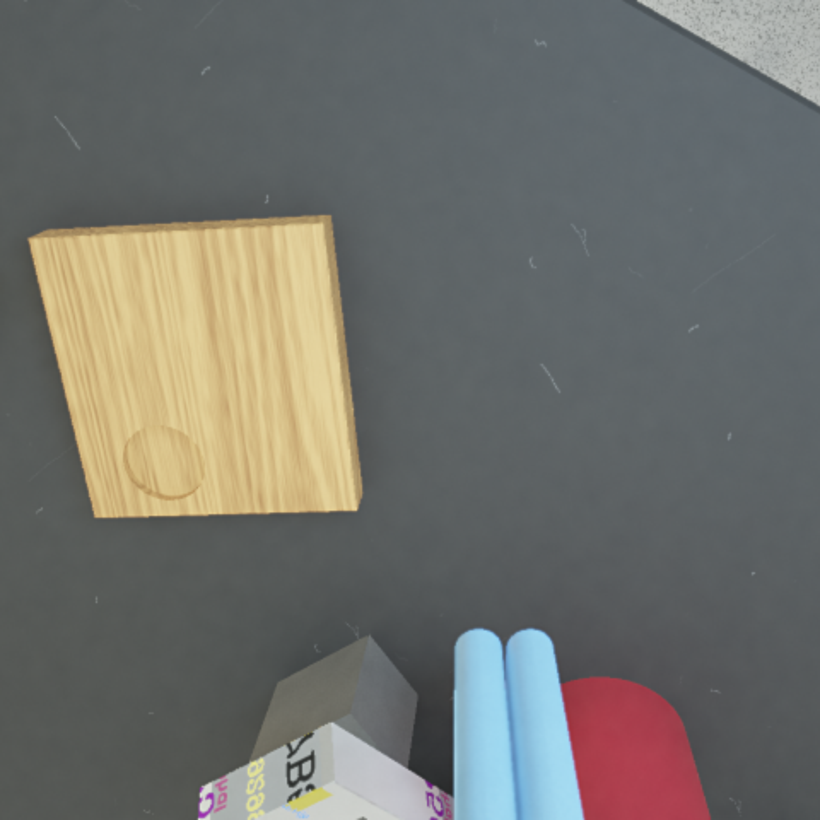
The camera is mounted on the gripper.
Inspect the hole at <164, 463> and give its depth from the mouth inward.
roughly 3 millimeters

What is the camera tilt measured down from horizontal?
roughly 67°

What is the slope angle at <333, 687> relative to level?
roughly 90°

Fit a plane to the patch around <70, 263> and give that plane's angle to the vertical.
roughly 90°

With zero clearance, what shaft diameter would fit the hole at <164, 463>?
roughly 27 millimeters

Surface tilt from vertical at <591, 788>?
roughly 2°

